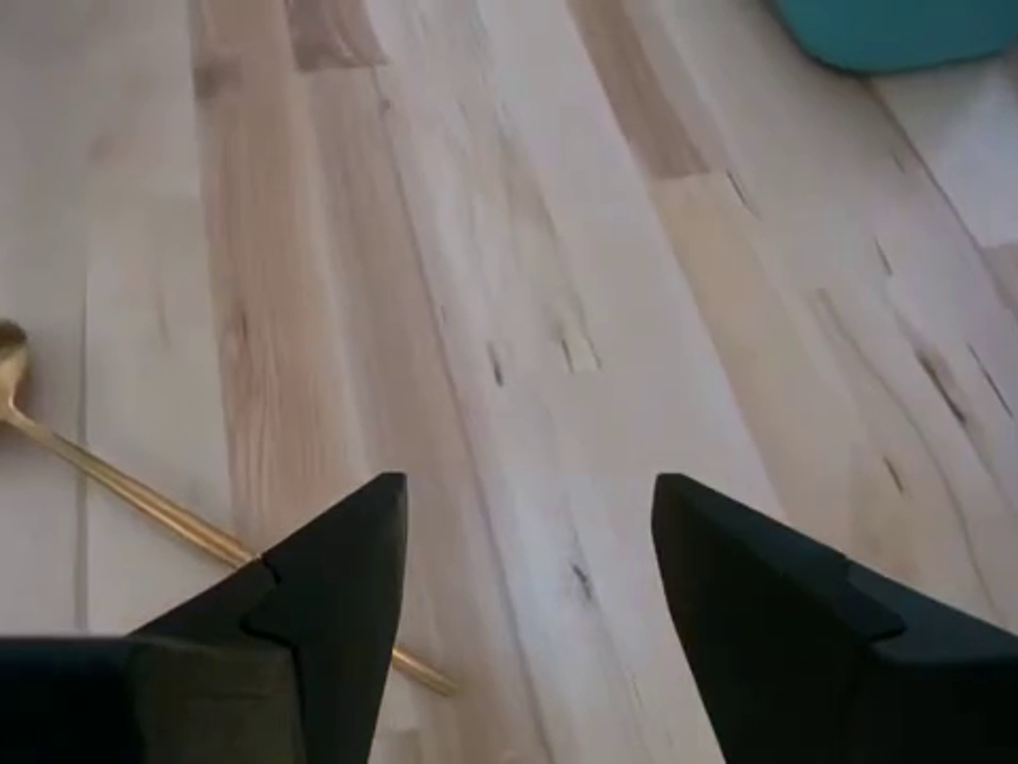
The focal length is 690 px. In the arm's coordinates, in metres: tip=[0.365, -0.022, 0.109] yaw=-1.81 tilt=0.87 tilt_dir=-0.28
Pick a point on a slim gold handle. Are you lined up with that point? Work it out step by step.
Slim gold handle: at (147, 499)
Where the gripper would land if lowered vertically: (490, 623)
Error right in the image: about -0.107 m
Error up in the image: about 0.034 m
Image right, in the arm's axes = (cos(yaw), sin(yaw)) = (cos(-1.81), sin(-1.81)) = (-0.237, -0.972)
Image up, in the arm's axes = (-sin(yaw), cos(yaw)) = (0.972, -0.237)
Move = error right * image right + error up * image up = -0.107 * (-0.237, -0.972) + 0.034 * (0.972, -0.237) = (0.058, 0.096) m
Goal = tip + move = (0.365, -0.022) + (0.058, 0.096) = (0.423, 0.074) m
Distance to move = sqrt(0.058^2 + 0.096^2) = 0.112 m
Lined up (within 0.02 m)? 0.112 >= 0.02, so no
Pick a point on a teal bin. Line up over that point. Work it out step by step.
Teal bin: at (868, 35)
Where the gripper would land if lowered vertically: (490, 623)
Error right in the image: about 0.165 m
Error up in the image: about 0.241 m
Image right, in the arm's axes = (cos(yaw), sin(yaw)) = (cos(-1.81), sin(-1.81)) = (-0.237, -0.972)
Image up, in the arm's axes = (-sin(yaw), cos(yaw)) = (0.972, -0.237)
Move = error right * image right + error up * image up = 0.165 * (-0.237, -0.972) + 0.241 * (0.972, -0.237) = (0.195, -0.217) m
Goal = tip + move = (0.365, -0.022) + (0.195, -0.217) = (0.560, -0.239) m
Distance to move = sqrt(0.195^2 + (-0.217)^2) = 0.292 m
Lined up before the move (within 0.02 m)? 0.292 >= 0.02, so no
